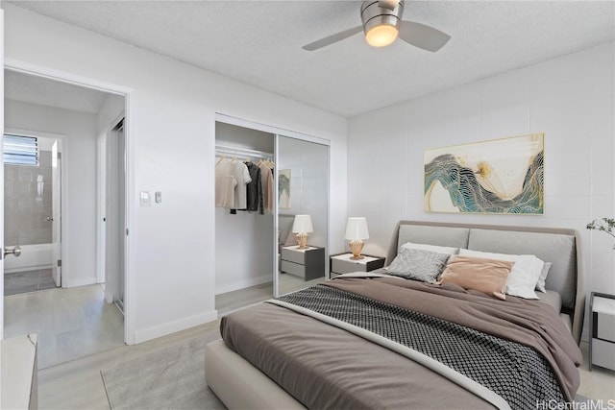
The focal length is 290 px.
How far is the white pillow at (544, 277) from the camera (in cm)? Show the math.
Opposite edges: (546, 261), (540, 292)
Real span ≈ 26.3 cm
Span in the image = √((546 − 540)² + (292 − 261)²) = 32 px
Depth = focal length × real span / span in the image = 290 × 26.3 / 32 = 238.3 cm
